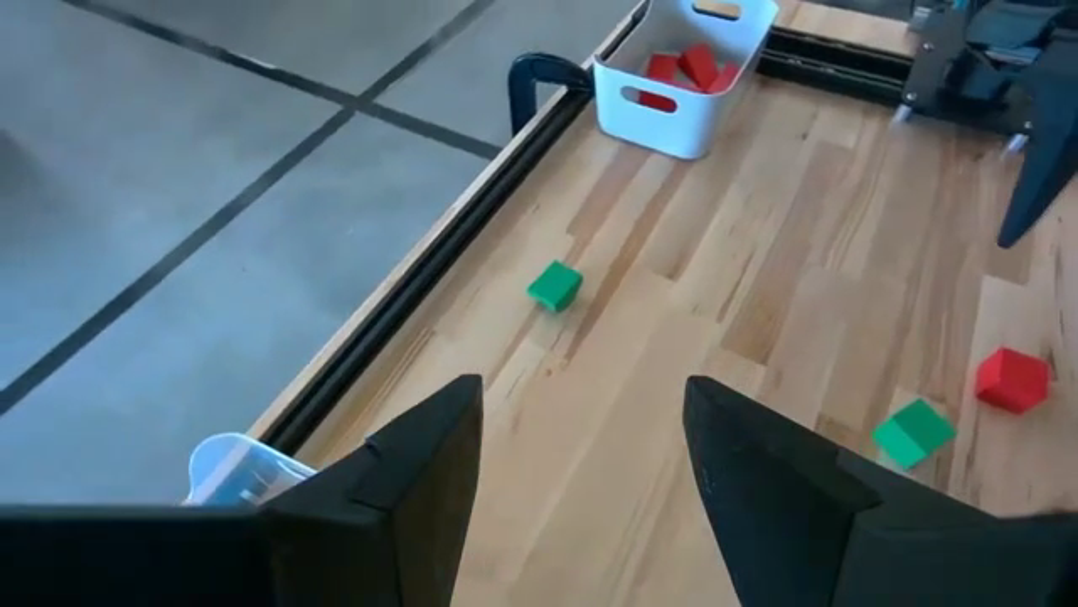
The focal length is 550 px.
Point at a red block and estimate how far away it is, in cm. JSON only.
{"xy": [1013, 373], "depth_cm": 37.6}
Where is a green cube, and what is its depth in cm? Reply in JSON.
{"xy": [556, 287], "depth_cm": 45.1}
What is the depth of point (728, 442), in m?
0.09
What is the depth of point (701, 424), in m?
0.10
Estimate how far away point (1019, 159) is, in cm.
53.6
